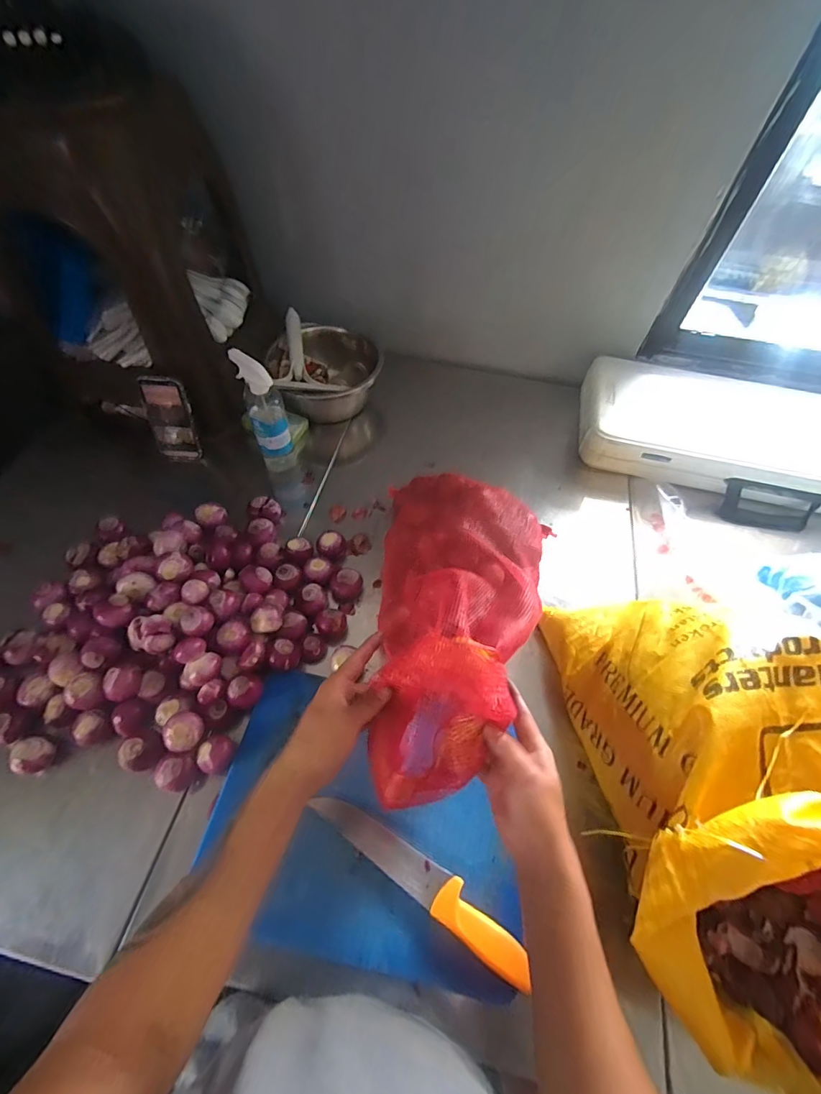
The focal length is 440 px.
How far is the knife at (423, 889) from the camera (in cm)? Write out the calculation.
Edges: (316, 796), (530, 991)
Physical span parallel to the image plane ≈ 35.7 cm
Apparent span = √((530 − 316)² + (991 − 796)²) = 290 px
Depth = focal length × physical span / apparent span = 440 × 35.7 / 290 = 54.2 cm
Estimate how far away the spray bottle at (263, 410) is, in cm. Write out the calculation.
Edges: (242, 351), (282, 472)
Physical span parallel to the image plane ≈ 23.7 cm
Apparent span = √((282 − 242)² + (472 − 351)²) = 127 px
Depth = focal length × physical span / apparent span = 440 × 23.7 / 127 = 82.1 cm
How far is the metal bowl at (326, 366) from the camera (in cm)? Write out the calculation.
Edges: (265, 365), (382, 365)
Physical span parallel to the image plane ≈ 25.7 cm
Apparent span = 382 − 265 = 117 px
Depth = focal length × physical span / apparent span = 440 × 25.7 / 117 = 96.6 cm
